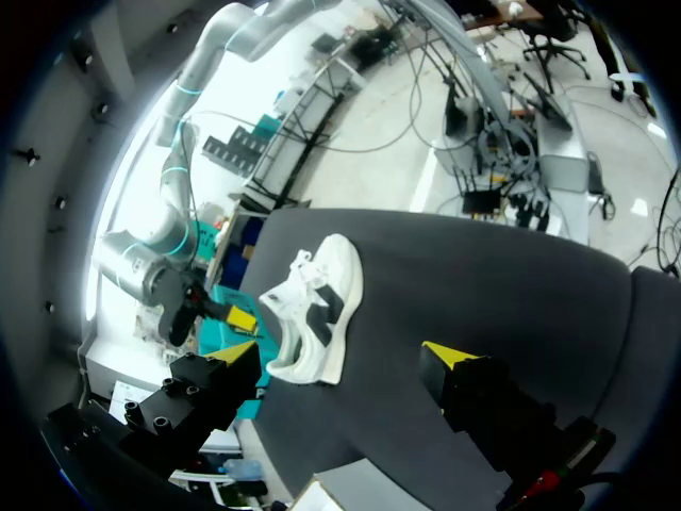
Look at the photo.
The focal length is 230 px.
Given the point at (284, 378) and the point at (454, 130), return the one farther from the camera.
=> The point at (454, 130).
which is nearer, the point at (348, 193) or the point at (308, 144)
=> The point at (348, 193).
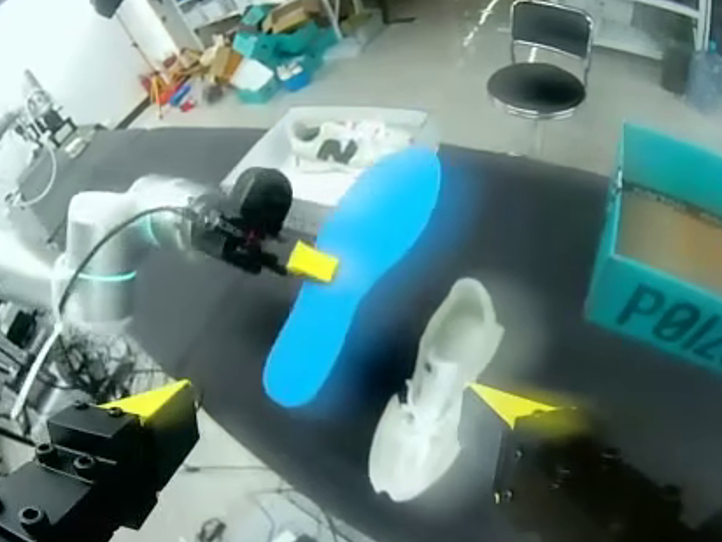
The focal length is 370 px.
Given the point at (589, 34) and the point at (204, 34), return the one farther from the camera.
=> The point at (204, 34).
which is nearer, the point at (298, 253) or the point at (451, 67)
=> The point at (298, 253).
